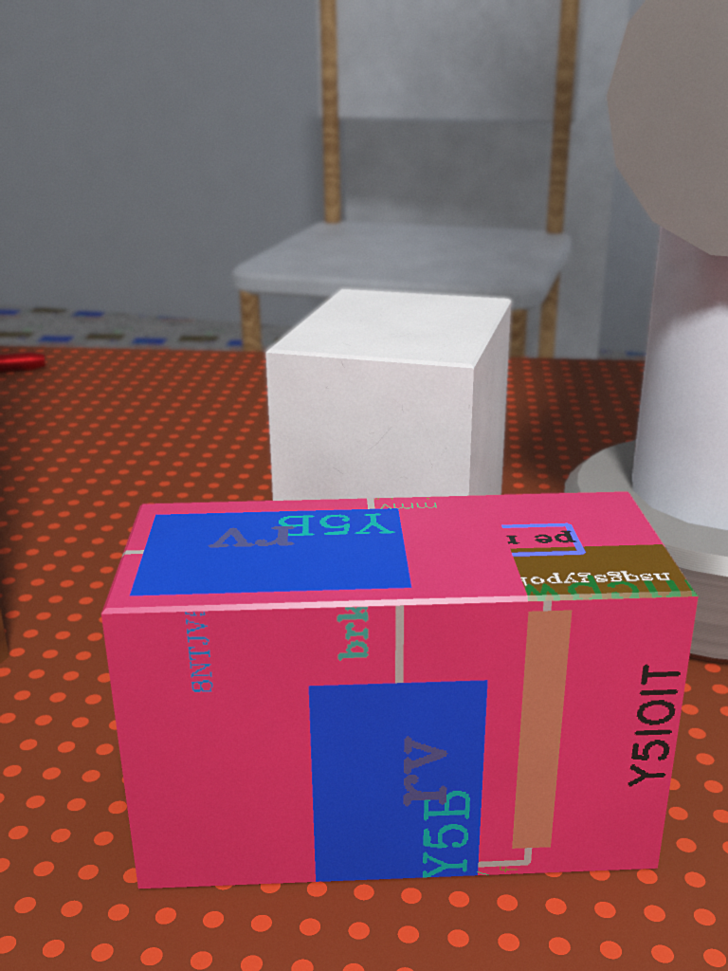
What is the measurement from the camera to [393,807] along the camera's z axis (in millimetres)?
215

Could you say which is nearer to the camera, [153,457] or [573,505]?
[573,505]

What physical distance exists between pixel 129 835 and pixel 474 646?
0.325 feet

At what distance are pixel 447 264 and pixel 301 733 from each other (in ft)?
4.277

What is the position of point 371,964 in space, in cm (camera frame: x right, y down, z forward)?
(0.1, 9.6, 20.4)

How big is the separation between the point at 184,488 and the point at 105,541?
0.051 meters

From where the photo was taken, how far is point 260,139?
265.5cm

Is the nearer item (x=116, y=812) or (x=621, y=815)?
(x=621, y=815)

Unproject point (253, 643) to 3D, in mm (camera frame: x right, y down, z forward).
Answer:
(-21, 31, 197)

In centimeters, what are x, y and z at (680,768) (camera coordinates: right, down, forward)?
(8.0, 7.2, 25.7)

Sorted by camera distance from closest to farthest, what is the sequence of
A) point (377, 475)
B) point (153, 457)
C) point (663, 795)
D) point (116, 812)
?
1. point (663, 795)
2. point (116, 812)
3. point (377, 475)
4. point (153, 457)

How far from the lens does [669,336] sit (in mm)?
293

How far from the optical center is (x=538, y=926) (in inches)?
8.37

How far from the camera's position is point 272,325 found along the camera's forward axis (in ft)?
9.351

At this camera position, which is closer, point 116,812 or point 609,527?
point 609,527

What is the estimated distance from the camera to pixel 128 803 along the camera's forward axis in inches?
8.34

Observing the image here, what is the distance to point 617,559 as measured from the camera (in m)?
0.209

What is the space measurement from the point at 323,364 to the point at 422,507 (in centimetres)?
5.9

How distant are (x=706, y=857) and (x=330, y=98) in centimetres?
160.5

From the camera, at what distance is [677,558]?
289 millimetres

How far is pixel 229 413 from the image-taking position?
0.491 meters

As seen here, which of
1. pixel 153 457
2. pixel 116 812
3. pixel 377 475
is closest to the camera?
pixel 116 812

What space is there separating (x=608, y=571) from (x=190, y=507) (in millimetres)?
94
